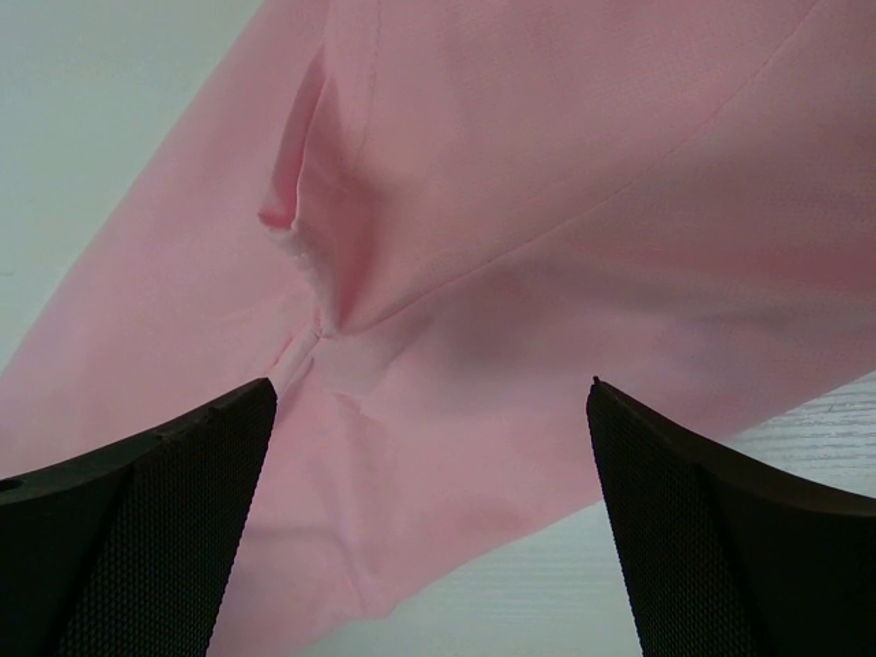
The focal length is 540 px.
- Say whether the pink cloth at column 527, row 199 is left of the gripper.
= no
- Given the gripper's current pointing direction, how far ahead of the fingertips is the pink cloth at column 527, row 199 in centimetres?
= 6.9
